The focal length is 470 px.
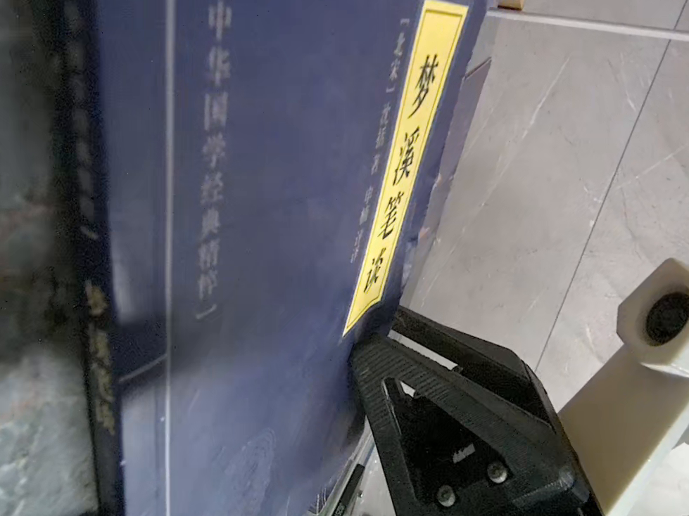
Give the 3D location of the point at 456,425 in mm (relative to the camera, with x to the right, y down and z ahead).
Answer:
(45, 65, 201)

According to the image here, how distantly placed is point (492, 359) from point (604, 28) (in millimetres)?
545

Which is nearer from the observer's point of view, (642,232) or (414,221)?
(414,221)

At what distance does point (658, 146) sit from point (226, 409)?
669 millimetres

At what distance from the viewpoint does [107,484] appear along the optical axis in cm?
7.8

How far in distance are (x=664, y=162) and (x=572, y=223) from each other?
0.365 ft

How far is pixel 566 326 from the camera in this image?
685mm

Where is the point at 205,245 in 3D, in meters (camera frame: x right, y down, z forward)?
(-0.023, -0.002, 0.074)

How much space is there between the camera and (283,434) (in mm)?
138

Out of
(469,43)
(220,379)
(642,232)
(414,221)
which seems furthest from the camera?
(642,232)

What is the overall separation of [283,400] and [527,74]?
0.622 metres

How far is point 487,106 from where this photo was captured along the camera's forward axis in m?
0.661

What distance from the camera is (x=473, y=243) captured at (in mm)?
703

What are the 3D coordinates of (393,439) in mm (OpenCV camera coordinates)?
(18, 66, 186)

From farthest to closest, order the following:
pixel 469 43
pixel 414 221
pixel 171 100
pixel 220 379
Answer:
pixel 414 221 > pixel 469 43 > pixel 220 379 > pixel 171 100

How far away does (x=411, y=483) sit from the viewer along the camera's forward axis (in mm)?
186

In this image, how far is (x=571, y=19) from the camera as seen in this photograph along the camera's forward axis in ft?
2.020

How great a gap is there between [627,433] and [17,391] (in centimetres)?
20.0

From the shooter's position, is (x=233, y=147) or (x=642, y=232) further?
(x=642, y=232)

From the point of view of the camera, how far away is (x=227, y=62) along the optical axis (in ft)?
0.211

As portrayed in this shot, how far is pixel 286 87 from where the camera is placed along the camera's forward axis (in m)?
0.077

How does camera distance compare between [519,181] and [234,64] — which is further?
[519,181]

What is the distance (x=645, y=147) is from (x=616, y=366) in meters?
0.515
